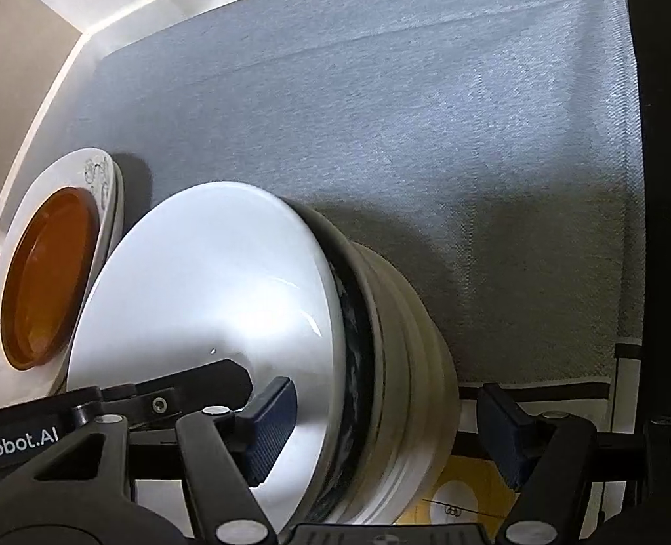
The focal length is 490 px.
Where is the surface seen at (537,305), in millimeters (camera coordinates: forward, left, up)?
(176, -77, -13)

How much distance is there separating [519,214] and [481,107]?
6.3 cm

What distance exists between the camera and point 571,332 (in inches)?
6.44

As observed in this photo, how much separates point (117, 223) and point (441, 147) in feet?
0.687

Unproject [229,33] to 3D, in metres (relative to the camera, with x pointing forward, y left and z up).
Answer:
(0.360, 0.090, 0.193)

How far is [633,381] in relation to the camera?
143mm

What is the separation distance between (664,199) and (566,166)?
4.4 centimetres

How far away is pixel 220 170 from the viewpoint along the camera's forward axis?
304mm

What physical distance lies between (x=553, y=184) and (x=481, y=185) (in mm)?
33

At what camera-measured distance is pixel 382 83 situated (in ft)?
0.846

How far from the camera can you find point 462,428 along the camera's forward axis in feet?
0.569

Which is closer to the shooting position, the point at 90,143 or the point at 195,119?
the point at 195,119

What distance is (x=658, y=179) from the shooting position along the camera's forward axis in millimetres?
165

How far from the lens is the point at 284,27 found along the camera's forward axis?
32.5 centimetres

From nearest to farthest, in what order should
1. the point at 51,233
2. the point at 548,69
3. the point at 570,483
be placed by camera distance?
the point at 570,483 < the point at 548,69 < the point at 51,233

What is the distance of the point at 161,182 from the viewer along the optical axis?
13.25 inches

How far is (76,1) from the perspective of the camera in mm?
402

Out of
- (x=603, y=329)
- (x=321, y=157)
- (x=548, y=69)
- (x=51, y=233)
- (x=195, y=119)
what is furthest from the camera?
(x=51, y=233)

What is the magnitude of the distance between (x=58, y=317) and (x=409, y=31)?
312 millimetres

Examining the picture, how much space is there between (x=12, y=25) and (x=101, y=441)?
0.510 m

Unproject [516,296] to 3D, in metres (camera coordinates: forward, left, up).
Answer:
(0.183, -0.071, -0.009)

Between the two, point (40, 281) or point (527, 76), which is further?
point (40, 281)

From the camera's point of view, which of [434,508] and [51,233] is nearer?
[434,508]
